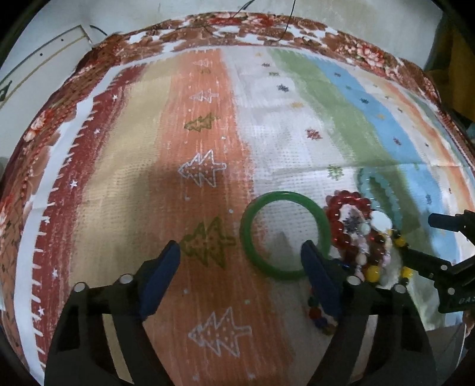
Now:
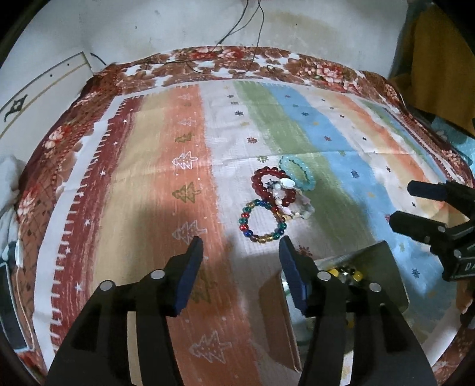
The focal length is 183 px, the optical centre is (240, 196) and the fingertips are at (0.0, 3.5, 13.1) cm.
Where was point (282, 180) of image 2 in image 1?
[371, 217]
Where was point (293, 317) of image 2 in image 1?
out of view
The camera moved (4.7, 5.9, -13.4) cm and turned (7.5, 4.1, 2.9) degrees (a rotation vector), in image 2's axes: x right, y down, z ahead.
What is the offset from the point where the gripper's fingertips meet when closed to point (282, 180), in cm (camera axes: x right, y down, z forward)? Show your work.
Same point in image 1: (371, 217)
Lens distortion: too large to triangulate
Depth ≈ 26.7 cm
Right of the camera ≈ 6.3 cm
Down from the camera ≈ -2.4 cm
Offset = (right, down, depth) - fingertips = (6.3, -2.4, 26.7) - (0.0, 3.5, 13.1) = (6.3, -5.9, 13.6) cm
Would the fingertips close on that exact spot? no
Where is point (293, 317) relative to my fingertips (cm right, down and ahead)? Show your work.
Same point in image 1: out of view, so can't triangulate
Depth ≈ 16.2 cm
Right of the camera ≈ 5.8 cm
Down from the camera ≈ 13.2 cm
Offset = (right, down, depth) - fingertips = (5.8, 13.2, 16.2) - (0.0, 3.5, 13.1) = (5.8, 9.7, 3.1) cm
Would the fingertips close on that exact spot? no
